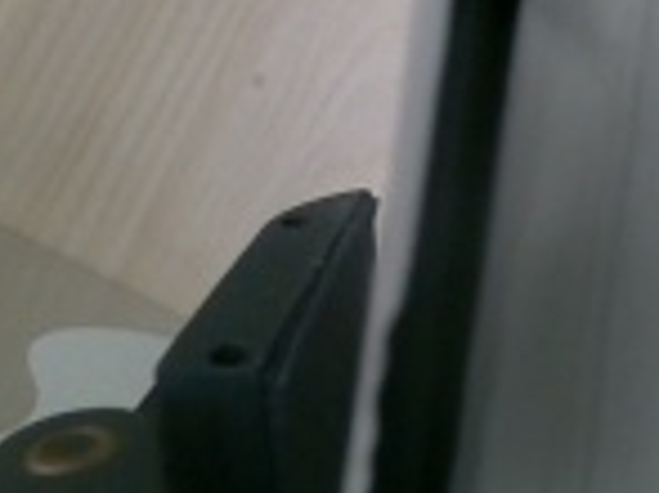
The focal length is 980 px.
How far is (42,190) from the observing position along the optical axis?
0.27 m

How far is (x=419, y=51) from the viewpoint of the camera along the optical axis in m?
0.25

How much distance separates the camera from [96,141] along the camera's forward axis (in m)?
0.27

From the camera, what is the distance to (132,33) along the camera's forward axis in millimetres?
270

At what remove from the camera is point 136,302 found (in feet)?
0.87

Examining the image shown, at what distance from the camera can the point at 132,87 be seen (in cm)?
26.9

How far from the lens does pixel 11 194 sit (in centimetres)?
27.5

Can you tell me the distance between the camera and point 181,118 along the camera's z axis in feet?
0.87

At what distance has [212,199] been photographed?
26.2 centimetres
